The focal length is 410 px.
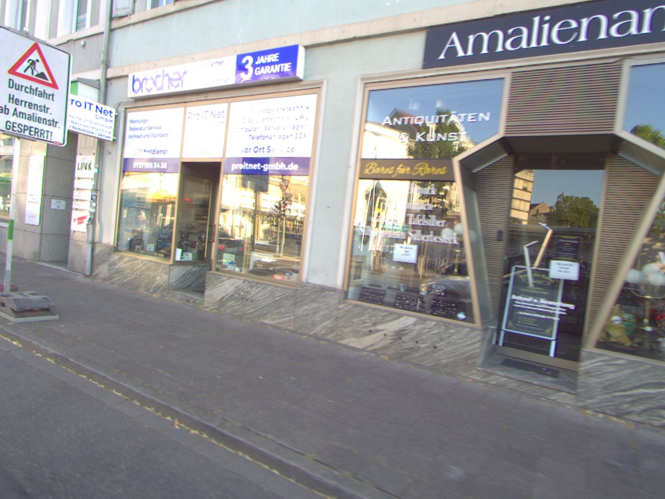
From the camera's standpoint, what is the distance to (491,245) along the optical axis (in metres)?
5.09

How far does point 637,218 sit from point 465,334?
7.26 ft

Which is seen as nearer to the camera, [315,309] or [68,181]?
[315,309]

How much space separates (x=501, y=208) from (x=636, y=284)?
1628 millimetres

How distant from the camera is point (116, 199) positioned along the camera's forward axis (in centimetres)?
828

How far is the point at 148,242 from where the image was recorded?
9.17 metres

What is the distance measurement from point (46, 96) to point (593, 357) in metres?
7.24

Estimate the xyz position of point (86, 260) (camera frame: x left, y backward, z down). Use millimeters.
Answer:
(4927, -8485, 216)

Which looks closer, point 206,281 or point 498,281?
point 498,281

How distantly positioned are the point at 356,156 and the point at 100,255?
5.93m

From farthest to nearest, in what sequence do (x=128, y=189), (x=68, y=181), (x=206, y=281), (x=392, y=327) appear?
(x=68, y=181)
(x=128, y=189)
(x=206, y=281)
(x=392, y=327)

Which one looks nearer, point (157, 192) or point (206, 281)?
point (206, 281)

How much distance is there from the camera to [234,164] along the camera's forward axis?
658 cm

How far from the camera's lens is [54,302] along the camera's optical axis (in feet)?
20.3

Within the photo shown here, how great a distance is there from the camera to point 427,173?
4.82 m

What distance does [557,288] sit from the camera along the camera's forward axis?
5.05 metres

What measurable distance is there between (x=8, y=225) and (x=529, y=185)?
511 inches

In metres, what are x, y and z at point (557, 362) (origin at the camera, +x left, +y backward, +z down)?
(-2.68, -4.73, 1.30)

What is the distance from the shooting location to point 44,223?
9900mm

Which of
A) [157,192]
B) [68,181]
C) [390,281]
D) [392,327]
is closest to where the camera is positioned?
[392,327]

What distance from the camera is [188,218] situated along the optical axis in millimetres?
10082

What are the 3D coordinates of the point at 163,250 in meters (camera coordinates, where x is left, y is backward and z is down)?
(3.30, -8.26, 0.04)

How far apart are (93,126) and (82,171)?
1.32 meters
